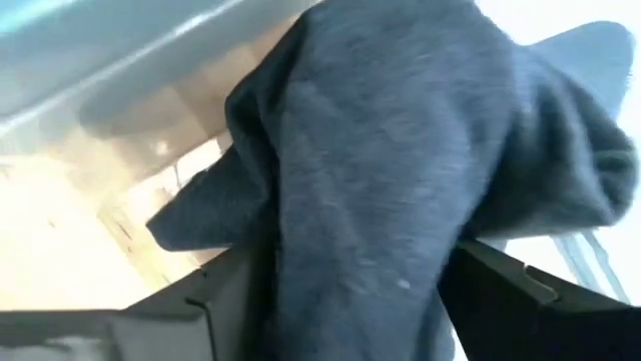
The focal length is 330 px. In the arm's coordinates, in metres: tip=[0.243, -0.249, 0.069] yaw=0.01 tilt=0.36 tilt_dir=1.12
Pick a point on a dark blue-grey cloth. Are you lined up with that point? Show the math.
Dark blue-grey cloth: at (402, 191)
Going straight down, the gripper lands at: (356, 237)
Gap right in the picture ≈ 0.001 m
Gap up in the picture ≈ 0.018 m
Picture right, in the arm's axes = (cos(yaw), sin(yaw)) = (cos(0.01), sin(0.01)) = (1.000, 0.010)
Picture up, in the arm's axes = (-sin(yaw), cos(yaw)) = (-0.010, 1.000)
Move = gap right × picture right + gap up × picture up = 0.001 × (1.000, 0.010) + 0.018 × (-0.010, 1.000) = (0.001, 0.018) m
Target = tip + move = (0.243, -0.249) + (0.001, 0.018) = (0.244, -0.231) m
Distance to move = √(0.001² + 0.018²) = 0.018 m
Lined up (within 0.02 m)? 0.018 < 0.02, so yes
